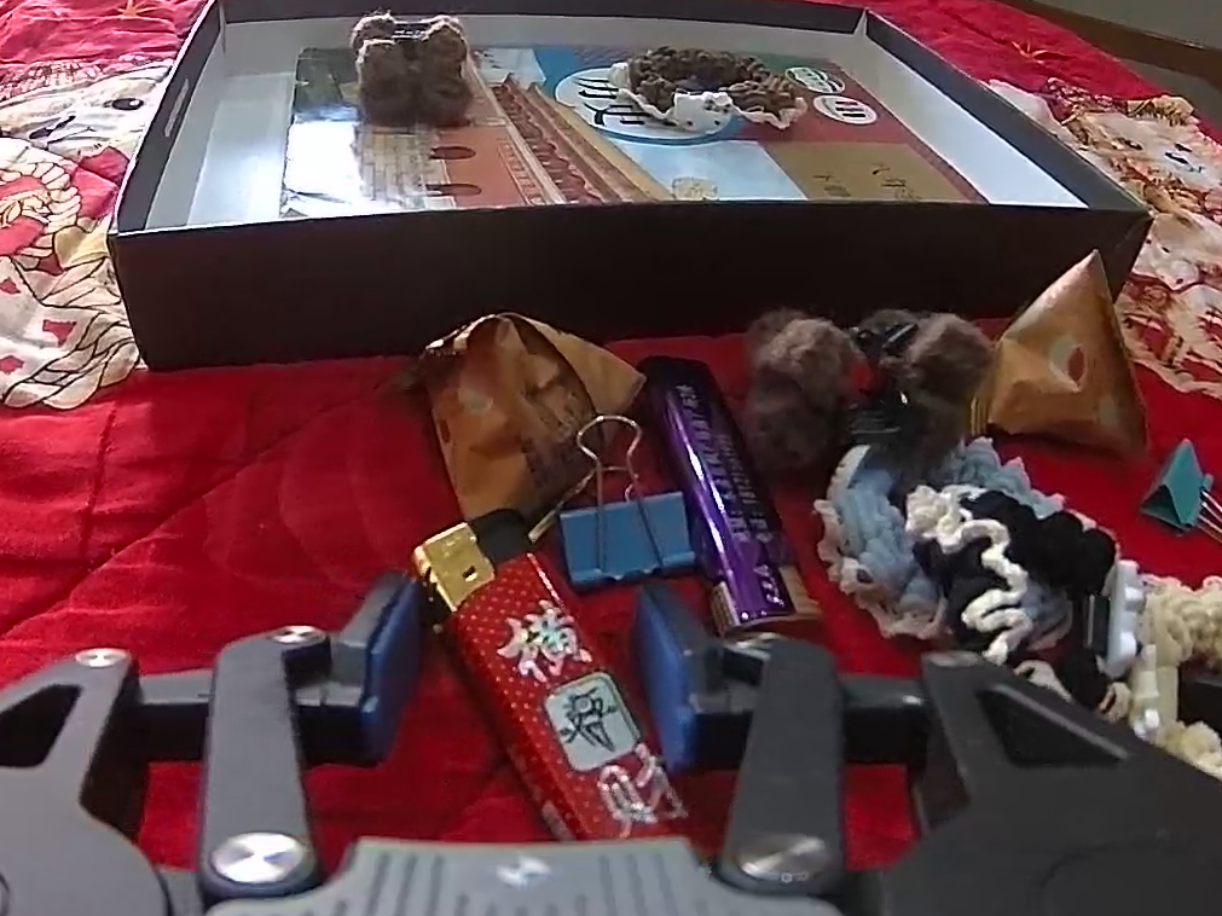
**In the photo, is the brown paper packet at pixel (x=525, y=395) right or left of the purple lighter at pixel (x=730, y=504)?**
left

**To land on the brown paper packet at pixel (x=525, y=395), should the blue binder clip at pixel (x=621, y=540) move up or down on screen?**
up

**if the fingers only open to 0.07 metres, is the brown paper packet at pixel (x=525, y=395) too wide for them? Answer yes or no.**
No

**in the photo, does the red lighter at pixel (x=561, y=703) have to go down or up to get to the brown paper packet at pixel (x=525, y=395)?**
up

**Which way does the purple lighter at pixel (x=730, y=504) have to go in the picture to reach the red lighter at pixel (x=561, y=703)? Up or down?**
down

